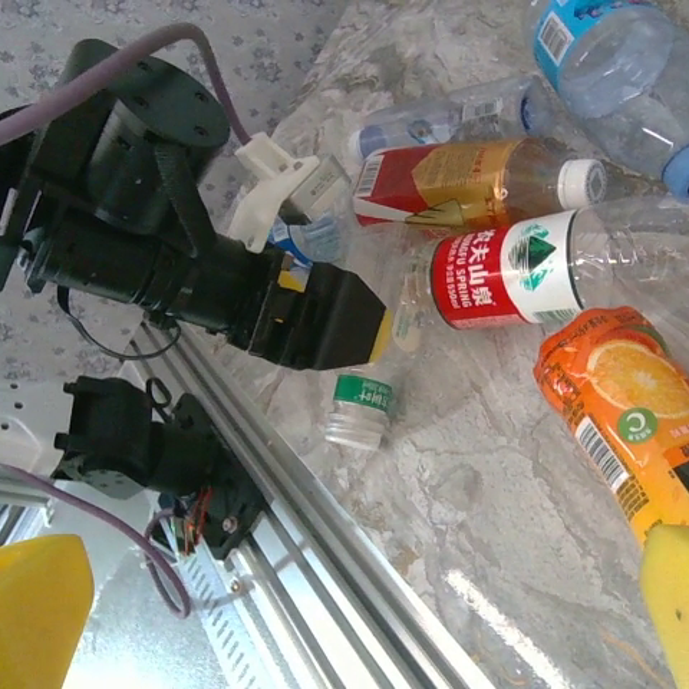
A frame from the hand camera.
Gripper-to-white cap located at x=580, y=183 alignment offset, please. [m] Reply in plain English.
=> 0.129 m right and 0.019 m up, then it's aligned.
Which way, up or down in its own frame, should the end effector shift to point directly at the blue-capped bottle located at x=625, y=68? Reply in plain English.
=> For pointing at the blue-capped bottle located at x=625, y=68, the required vertical shift in gripper coordinates is up.
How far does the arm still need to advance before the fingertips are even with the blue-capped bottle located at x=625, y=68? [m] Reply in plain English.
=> Something like 0.284 m.
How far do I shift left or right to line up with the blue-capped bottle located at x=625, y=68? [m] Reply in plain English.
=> Approximately 0.151 m right.
